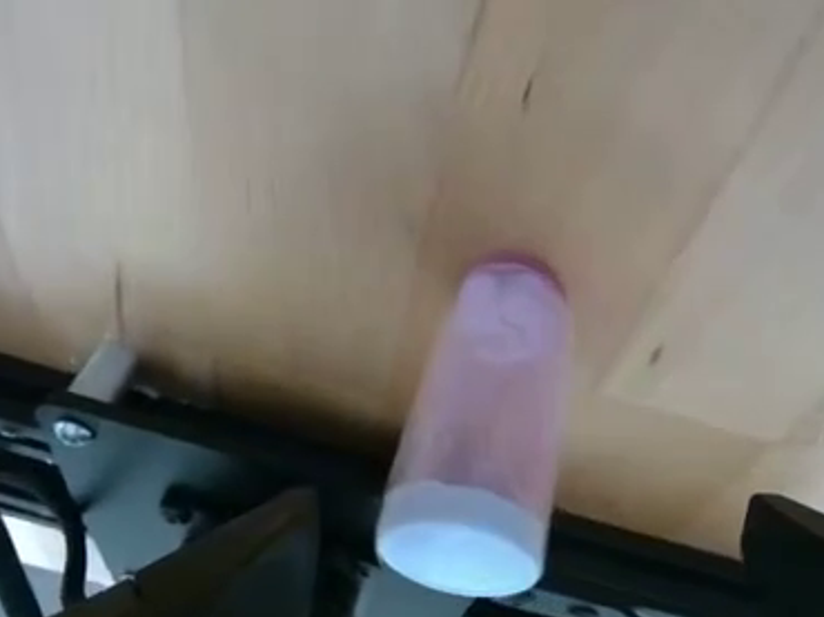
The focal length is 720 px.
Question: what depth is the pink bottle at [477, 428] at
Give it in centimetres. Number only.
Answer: 12.0

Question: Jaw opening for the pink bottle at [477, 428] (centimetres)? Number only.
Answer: 2.7

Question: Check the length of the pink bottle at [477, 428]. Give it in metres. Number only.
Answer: 0.064

